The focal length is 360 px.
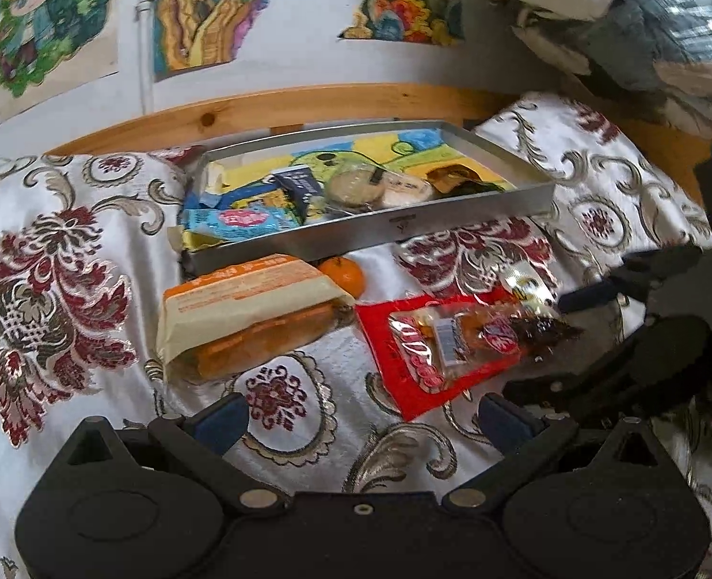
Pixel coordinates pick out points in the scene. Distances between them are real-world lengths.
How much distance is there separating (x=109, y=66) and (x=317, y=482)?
593mm

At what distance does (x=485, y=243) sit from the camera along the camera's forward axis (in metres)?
0.291

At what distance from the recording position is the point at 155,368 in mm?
190

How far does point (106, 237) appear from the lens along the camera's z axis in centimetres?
22.5

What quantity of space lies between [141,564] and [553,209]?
41.0cm

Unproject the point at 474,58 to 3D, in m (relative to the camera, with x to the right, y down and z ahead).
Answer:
(0.217, -0.436, 0.540)

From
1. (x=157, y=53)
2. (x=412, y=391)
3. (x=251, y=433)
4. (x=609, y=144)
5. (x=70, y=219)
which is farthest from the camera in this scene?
(x=157, y=53)

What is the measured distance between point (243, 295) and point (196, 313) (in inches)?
1.20

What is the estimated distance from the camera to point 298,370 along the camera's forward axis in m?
0.204

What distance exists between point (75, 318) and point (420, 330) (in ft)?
0.765

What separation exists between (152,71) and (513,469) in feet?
1.949

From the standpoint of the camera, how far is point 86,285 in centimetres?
19.7

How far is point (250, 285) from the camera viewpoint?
8.31 inches

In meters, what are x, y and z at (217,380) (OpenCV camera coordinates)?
(-0.083, 0.053, 0.197)

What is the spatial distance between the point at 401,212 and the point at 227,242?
0.134 meters

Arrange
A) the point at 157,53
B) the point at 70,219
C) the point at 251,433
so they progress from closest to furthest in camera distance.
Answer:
the point at 251,433 → the point at 70,219 → the point at 157,53

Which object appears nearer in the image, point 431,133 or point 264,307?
point 264,307

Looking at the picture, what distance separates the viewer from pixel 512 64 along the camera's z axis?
1.838ft

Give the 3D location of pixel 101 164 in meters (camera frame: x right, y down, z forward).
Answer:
(-0.255, -0.130, 0.275)

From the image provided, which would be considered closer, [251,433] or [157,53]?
[251,433]

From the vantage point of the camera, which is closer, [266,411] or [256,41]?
[266,411]

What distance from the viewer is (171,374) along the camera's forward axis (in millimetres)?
179

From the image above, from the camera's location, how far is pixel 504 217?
1.040ft
